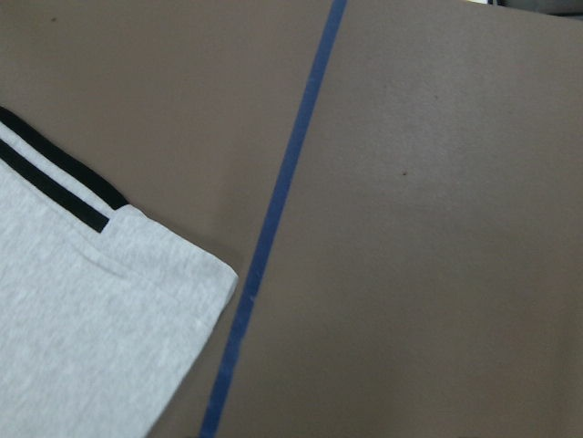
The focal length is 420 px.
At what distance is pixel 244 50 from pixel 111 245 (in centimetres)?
16.8

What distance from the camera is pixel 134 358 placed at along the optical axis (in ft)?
0.88

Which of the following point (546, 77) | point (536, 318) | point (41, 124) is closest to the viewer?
point (536, 318)

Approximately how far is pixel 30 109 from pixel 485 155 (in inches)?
12.92

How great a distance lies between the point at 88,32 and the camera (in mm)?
325

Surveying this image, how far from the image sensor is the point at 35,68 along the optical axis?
1.055ft

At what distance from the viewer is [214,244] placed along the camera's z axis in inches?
11.02

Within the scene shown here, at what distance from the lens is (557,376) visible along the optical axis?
0.25m

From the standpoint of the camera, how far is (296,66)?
0.30 meters

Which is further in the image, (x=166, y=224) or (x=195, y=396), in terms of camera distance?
(x=166, y=224)

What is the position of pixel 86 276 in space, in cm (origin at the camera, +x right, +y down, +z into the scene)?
(-13.8, 4.0, 28.2)

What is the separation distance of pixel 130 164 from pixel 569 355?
30.6 centimetres

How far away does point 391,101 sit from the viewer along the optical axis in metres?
0.29

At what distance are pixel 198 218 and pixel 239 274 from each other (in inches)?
1.87

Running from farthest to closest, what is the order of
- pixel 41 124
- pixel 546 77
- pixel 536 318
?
1. pixel 41 124
2. pixel 546 77
3. pixel 536 318

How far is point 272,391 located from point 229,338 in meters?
0.04

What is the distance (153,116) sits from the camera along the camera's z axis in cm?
30.4

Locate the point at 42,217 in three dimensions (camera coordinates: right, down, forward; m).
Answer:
(-0.175, 0.000, 0.293)

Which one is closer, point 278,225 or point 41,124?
point 278,225

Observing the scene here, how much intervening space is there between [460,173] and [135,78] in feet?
0.79

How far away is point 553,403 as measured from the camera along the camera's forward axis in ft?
0.80

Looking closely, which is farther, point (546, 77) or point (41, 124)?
point (41, 124)

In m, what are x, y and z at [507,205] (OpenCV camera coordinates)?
(0.138, -0.008, 0.270)
